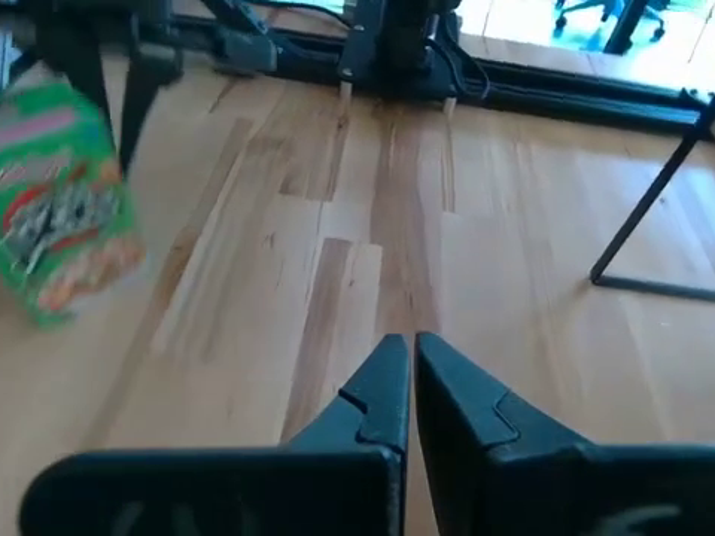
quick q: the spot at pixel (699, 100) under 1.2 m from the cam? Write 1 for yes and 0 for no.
1

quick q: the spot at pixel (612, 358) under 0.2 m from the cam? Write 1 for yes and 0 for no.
0

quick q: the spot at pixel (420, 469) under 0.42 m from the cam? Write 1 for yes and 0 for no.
1

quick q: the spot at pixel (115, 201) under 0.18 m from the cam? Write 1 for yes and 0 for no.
0

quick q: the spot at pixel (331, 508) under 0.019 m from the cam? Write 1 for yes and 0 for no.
0

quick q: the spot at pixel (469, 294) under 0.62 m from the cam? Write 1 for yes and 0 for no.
1

